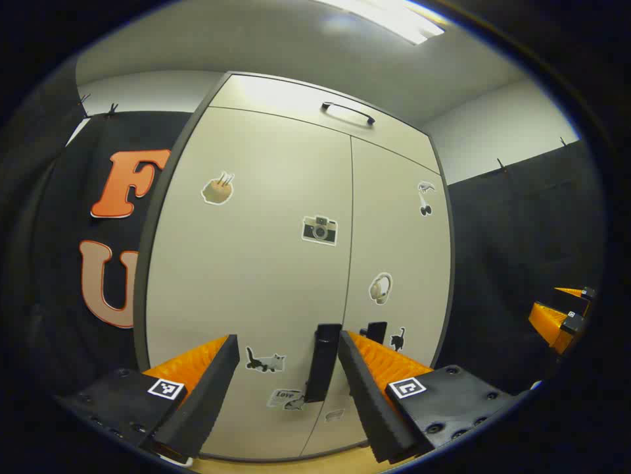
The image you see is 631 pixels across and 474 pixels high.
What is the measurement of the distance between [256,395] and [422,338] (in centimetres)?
30.5

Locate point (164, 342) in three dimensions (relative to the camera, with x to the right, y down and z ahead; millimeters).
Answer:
(-174, 144, 172)

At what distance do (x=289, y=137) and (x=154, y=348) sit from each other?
392 mm

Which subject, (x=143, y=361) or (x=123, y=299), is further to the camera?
(x=123, y=299)

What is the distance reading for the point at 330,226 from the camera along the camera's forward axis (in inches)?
11.19

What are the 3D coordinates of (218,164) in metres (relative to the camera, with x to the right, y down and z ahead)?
(-0.127, -0.111, 0.244)

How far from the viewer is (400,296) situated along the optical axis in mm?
307

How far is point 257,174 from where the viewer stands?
263 millimetres

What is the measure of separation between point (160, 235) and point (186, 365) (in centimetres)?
18.4

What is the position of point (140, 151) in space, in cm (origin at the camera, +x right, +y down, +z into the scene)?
(-63.4, -37.7, 51.7)

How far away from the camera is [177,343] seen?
0.586 feet

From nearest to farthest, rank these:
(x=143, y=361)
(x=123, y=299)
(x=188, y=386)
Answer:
(x=188, y=386)
(x=143, y=361)
(x=123, y=299)

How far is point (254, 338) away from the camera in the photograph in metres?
0.216

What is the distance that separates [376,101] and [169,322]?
99.69 inches

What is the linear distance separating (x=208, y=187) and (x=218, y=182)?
0.054 feet

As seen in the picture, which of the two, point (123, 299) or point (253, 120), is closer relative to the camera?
point (253, 120)

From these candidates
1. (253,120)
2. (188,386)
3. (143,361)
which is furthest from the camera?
(253,120)

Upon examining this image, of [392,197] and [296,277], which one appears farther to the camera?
[392,197]

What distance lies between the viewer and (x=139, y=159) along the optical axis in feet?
1.671

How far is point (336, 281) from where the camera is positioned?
27.0 centimetres

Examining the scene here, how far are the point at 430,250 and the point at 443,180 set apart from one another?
0.725ft

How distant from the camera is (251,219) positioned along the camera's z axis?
0.246 meters

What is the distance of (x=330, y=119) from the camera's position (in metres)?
0.343
